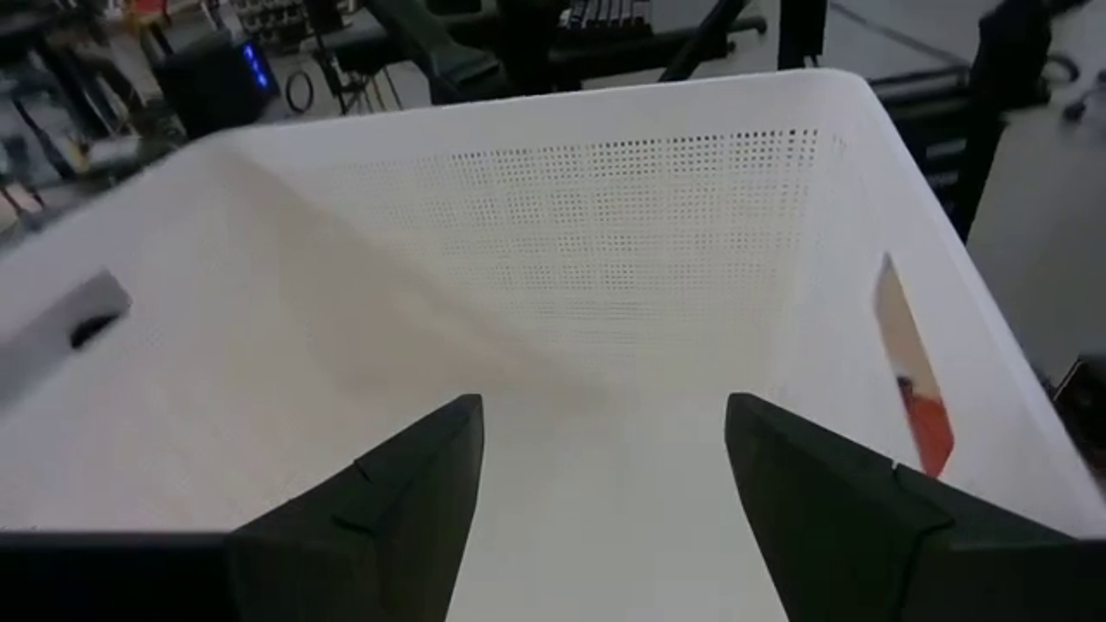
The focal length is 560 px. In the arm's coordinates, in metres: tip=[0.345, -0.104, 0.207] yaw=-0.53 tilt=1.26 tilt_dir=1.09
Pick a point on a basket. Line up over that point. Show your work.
Basket: at (600, 256)
Where the gripper would land: below the image
Gap right in the image: about -0.001 m
Gap up in the image: about 0.209 m
Image right, in the arm's axes = (cos(yaw), sin(yaw)) = (cos(-0.53), sin(-0.53)) = (0.863, -0.506)
Image up, in the arm's axes = (-sin(yaw), cos(yaw)) = (0.506, 0.863)
Move = gap right * image right + gap up * image up = -0.001 * (0.863, -0.506) + 0.209 * (0.506, 0.863) = (0.105, 0.181) m
Goal = tip + move = (0.345, -0.104) + (0.105, 0.181) = (0.450, 0.077) m
Length of the move = sqrt(0.105^2 + 0.181^2) = 0.209 m
Lined up before moving (within 0.02 m)? 0.209 >= 0.02, so no
